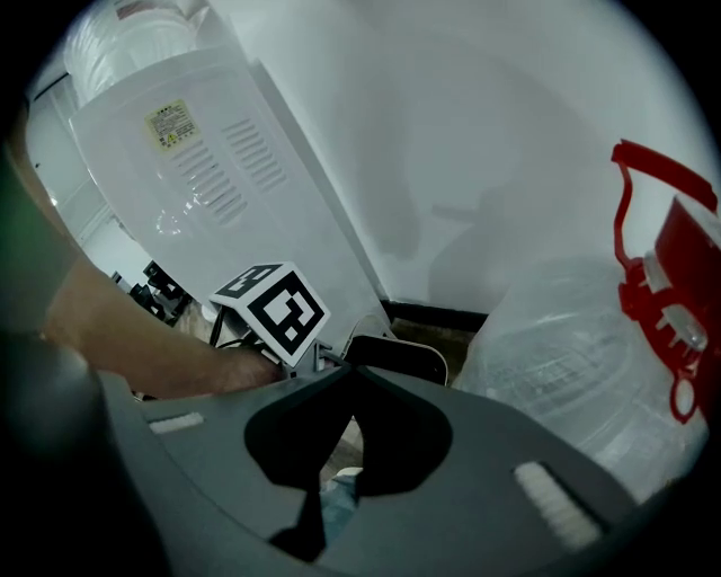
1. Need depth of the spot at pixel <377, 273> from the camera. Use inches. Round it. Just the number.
18
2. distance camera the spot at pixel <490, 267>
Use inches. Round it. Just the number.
11
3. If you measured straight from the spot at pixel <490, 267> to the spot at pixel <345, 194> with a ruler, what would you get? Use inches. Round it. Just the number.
12
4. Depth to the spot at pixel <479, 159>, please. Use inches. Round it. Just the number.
6
